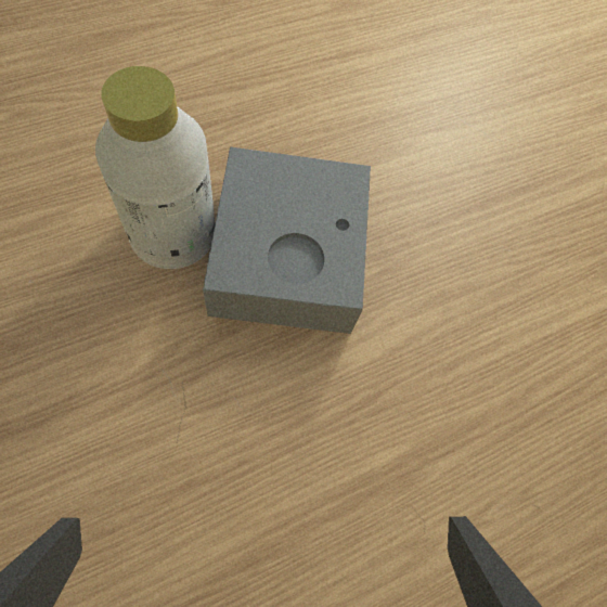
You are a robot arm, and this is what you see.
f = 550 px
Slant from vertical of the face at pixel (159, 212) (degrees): 0
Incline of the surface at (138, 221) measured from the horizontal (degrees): 90
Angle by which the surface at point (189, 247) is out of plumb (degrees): 0
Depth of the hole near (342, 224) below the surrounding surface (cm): 0.4
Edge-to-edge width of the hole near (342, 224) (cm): 0.8
